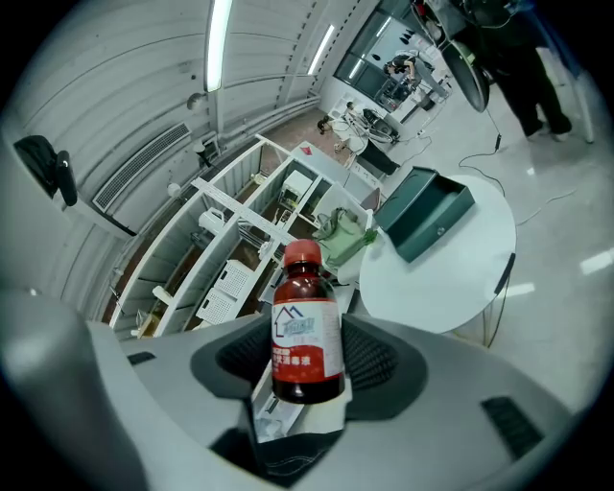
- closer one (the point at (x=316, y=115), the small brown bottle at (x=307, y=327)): The small brown bottle at (x=307, y=327).
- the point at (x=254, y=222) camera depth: 47 inches.
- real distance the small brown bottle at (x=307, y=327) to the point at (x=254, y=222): 48 inches.
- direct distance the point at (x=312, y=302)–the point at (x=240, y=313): 62 inches.
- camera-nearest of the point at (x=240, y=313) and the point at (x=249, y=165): The point at (x=240, y=313).
